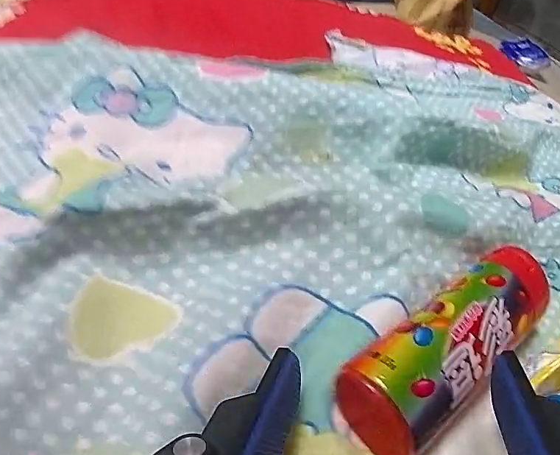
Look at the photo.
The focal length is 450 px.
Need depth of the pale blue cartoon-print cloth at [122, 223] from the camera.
0.145 m.
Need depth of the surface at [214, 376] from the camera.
0.119 m.
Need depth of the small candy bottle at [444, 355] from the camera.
0.118 m.
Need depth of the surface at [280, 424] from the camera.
0.092 m.
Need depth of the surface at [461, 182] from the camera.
0.198 m.
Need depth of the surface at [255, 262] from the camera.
0.151 m.
